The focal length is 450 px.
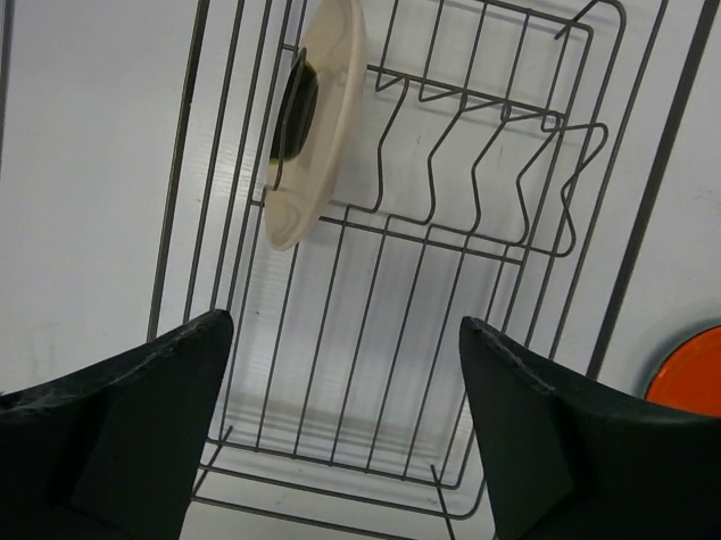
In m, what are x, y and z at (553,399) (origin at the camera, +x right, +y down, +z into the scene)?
(0.034, 0.023, 0.077)

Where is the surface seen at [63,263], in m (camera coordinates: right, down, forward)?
(-0.232, -0.005, 0.346)

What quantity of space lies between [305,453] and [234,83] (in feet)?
0.983

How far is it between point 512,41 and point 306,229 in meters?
0.223

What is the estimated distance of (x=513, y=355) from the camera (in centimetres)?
10.3

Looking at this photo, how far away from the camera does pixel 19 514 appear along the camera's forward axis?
62mm

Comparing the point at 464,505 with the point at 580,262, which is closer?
the point at 580,262

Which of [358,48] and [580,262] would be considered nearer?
[358,48]

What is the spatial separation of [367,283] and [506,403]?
0.261 meters

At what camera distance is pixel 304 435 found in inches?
14.72

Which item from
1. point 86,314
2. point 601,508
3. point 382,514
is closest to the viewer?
point 601,508

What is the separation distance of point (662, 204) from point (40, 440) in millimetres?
411

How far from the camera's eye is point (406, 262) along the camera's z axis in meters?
0.352

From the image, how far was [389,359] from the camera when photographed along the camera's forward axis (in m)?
0.365

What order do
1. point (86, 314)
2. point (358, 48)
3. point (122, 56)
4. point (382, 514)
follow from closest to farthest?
1. point (358, 48)
2. point (122, 56)
3. point (86, 314)
4. point (382, 514)

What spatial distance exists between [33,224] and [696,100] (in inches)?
20.32

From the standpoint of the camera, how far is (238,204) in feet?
1.119

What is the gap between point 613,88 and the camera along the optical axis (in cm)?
33.4

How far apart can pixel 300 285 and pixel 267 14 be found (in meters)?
0.200

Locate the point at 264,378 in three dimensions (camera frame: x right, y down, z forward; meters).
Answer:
(-0.079, 0.088, 0.364)

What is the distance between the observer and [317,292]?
0.354 meters

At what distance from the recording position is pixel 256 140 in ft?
1.097
